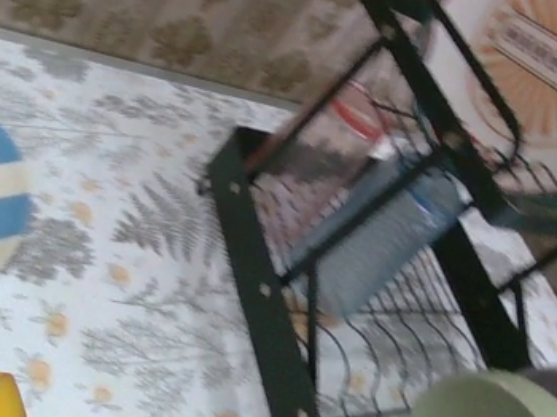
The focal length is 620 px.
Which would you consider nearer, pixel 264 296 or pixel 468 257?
pixel 264 296

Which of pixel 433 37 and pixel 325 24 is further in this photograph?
pixel 325 24

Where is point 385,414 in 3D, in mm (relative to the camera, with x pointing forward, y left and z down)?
(533, -92, 175)

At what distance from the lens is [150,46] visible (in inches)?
25.52

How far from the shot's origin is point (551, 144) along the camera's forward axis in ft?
1.25

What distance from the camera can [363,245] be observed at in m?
0.48

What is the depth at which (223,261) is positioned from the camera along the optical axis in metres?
0.53

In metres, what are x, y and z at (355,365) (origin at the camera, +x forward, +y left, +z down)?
(0.548, -0.068, 0.137)

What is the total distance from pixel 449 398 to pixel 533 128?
0.20m

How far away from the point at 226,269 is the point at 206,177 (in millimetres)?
86

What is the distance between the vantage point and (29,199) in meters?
0.45

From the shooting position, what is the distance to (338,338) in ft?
1.83

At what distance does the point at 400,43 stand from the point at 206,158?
0.26 metres

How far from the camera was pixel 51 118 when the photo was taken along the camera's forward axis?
0.52 metres

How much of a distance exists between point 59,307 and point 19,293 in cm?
2.7

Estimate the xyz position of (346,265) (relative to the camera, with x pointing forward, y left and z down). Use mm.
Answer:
(497, -55, 45)

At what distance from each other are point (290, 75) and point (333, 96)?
323 mm

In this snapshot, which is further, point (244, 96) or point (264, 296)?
point (244, 96)

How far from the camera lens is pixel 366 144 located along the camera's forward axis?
0.47 metres

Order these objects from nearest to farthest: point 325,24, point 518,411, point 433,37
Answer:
point 518,411, point 433,37, point 325,24

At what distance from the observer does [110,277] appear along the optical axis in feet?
1.52

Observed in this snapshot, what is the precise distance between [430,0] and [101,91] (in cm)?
32.6

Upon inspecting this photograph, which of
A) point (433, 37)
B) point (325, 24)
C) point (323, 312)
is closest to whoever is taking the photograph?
point (433, 37)
